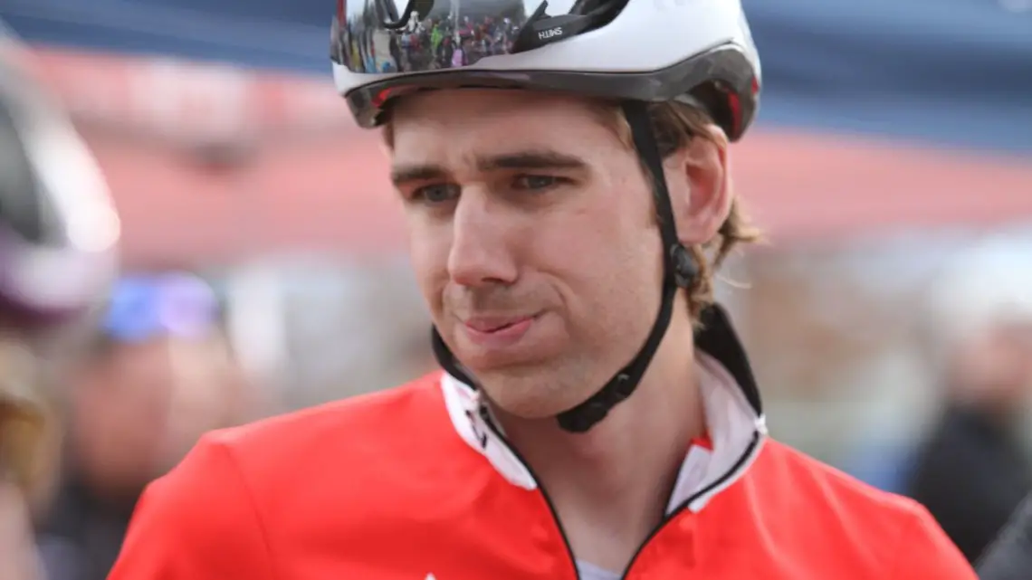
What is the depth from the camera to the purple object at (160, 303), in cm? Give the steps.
Edges: (101, 320), (220, 310)
True size across the view ≈ 33.0 cm
Apparent size = √((220 - 101)² + (320 - 310)²) = 119 px
Focal length ≈ 2620 px
Distance = focal length × true size / apparent size = 2620 × 33.0 / 119 = 726.6 cm
